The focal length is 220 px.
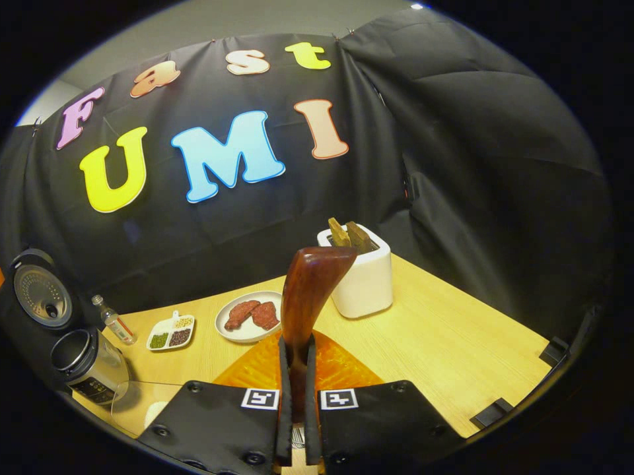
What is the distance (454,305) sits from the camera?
363 mm

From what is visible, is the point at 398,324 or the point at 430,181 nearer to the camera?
the point at 398,324

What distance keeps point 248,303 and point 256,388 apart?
52.9 cm

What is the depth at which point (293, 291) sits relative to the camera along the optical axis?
96 mm

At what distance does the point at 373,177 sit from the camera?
0.871 metres

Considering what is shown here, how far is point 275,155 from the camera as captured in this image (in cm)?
71.6

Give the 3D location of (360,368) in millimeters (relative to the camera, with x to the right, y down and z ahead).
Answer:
(24, 75, 86)

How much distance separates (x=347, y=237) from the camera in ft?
1.301

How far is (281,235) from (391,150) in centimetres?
63.9

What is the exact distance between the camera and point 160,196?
1.906 ft

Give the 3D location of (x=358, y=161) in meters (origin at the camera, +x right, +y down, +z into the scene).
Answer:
(0.186, -0.372, 0.843)

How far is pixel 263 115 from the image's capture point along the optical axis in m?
0.662

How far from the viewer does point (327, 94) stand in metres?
0.734

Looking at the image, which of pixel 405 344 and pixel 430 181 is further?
pixel 430 181

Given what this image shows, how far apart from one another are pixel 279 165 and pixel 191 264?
52.9 centimetres

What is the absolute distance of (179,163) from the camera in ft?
1.927

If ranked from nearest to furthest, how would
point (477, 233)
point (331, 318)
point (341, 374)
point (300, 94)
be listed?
point (341, 374) → point (331, 318) → point (477, 233) → point (300, 94)

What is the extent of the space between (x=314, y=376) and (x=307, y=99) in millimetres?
974

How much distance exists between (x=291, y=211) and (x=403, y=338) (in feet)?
2.024

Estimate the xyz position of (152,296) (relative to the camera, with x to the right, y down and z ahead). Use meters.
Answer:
(-0.646, 0.267, 0.614)

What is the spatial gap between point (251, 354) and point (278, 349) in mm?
16

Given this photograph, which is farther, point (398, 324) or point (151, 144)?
point (151, 144)

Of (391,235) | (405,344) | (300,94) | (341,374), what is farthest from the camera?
(391,235)
